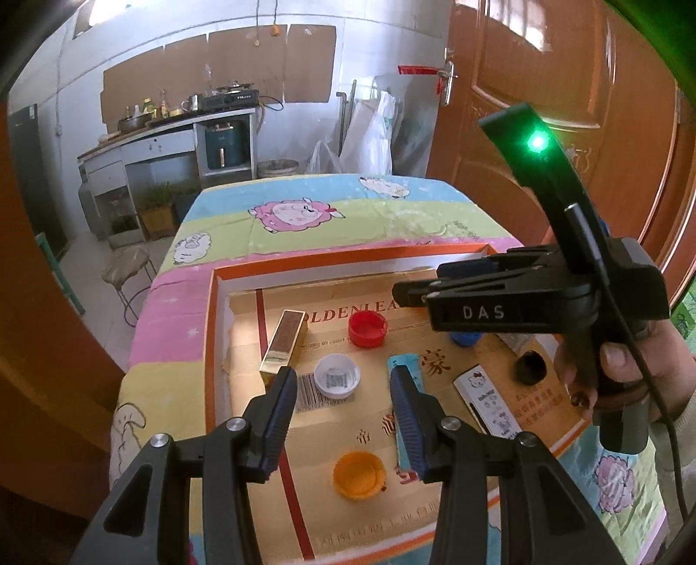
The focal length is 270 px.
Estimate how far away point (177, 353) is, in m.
0.184
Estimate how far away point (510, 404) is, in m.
0.173
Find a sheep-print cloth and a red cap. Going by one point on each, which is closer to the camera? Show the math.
Sheep-print cloth: pixel (255, 220), depth ≈ 34.4 cm
Red cap: pixel (366, 324), depth ≈ 21.4 cm
Comparison: 21.4 < 34.4
Answer: red cap
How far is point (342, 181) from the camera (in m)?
0.473
